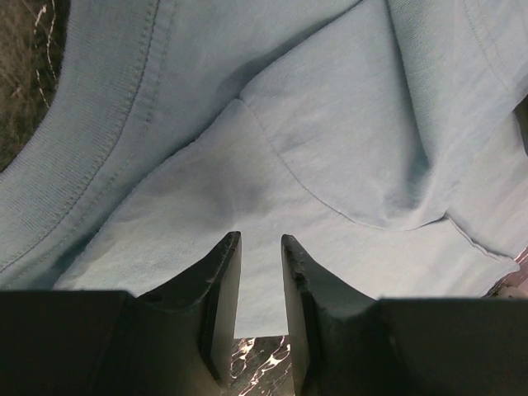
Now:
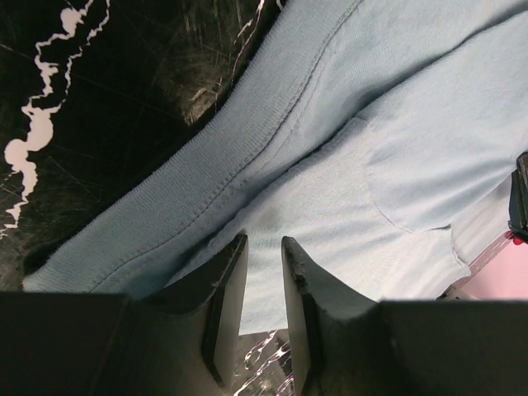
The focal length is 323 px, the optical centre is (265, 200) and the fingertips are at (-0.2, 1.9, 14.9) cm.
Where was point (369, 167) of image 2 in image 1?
[284, 153]
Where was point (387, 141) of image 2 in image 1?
[300, 122]
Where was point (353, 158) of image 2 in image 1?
[253, 145]
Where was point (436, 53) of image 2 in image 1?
[325, 15]
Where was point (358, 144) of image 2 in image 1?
[249, 128]
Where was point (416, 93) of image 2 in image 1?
[311, 64]
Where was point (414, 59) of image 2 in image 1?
[296, 26]
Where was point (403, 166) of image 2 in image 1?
[337, 149]
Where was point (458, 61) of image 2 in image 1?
[360, 22]
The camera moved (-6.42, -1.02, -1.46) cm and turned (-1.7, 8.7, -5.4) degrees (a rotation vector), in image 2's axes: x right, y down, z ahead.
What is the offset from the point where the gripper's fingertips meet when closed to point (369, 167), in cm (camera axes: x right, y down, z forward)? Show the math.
Match in image 1: (284, 153)
Lens distortion: small
With the camera's turn undone = (284, 153) rotated by (1.7, -8.7, 5.4) degrees = (240, 143)
Disparity in x = 240 - 369 = -129 px
Pixels from centre = 240 - 265 = -25 px
Depth = (focal length × move right - pixels from centre × move ahead) / disparity = (323 × (-6.42) - (-25) × (-1.46)) / (-129) = (-2073.66 - 36.5) / (-129) = -2110.16 / (-129) = 16.4 cm
Right of the camera = (x - centre x) × depth / focal length = (369 - 265) × 16.4 / 323 = 5.3 cm
Down from the camera = (y - centre y) × depth / focal length = (167 - 200) × 16.4 / 323 = -1.7 cm
From the fingertips = (right, down, depth) - fingertips = (5.3, -1.7, 16.4) - (-0.2, 1.9, 14.9) = (5.5, -3.6, 1.5) cm
Would closing now pinch that exact spot? no
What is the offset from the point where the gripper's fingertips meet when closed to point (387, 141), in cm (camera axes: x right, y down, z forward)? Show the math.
Match in image 1: (300, 122)
Lens distortion: small
With the camera's turn undone = (300, 122) rotated by (1.7, -8.7, 5.4) degrees = (259, 114)
Disparity in x = 259 - 387 = -128 px
Pixels from centre = 259 - 265 = -6 px
Depth = (focal length × move right - pixels from centre × move ahead) / disparity = (323 × (-6.42) - (-6) × (-1.46)) / (-128) = (-2073.66 - 8.76) / (-128) = -2082.42 / (-128) = 16.3 cm
Right of the camera = (x - centre x) × depth / focal length = (387 - 265) × 16.3 / 323 = 6.2 cm
Down from the camera = (y - centre y) × depth / focal length = (141 - 200) × 16.3 / 323 = -3.0 cm
From the fingertips = (right, down, depth) - fingertips = (6.2, -3.0, 16.3) - (-0.2, 1.9, 14.9) = (6.4, -4.9, 1.4) cm
Would closing now pinch that exact spot? no
